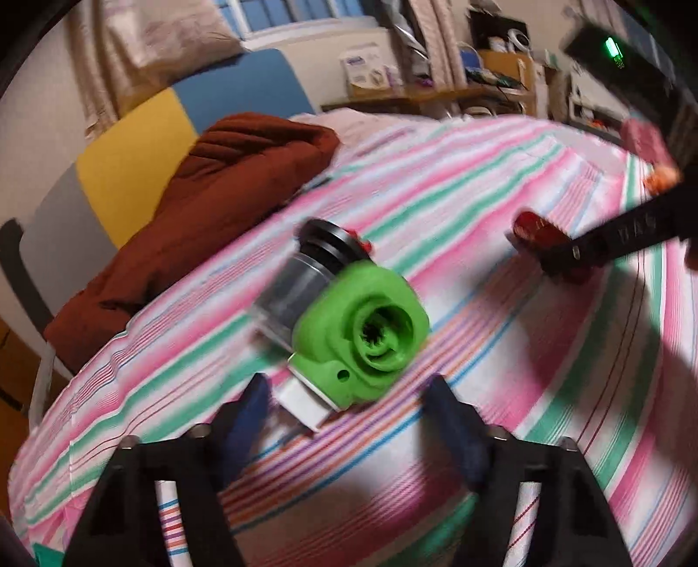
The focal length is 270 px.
<question>Out of point (159, 186) and point (369, 211), which one is the farther away?
A. point (159, 186)
B. point (369, 211)</question>
<answer>A. point (159, 186)</answer>
<question>Which one is farther, camera-wise: point (190, 291) or point (158, 185)?
A. point (190, 291)
B. point (158, 185)</question>
<answer>B. point (158, 185)</answer>
<question>How distant is point (159, 186) from point (330, 144)?
A. 93.5 centimeters
B. 61.2 centimeters</question>
<answer>B. 61.2 centimeters</answer>
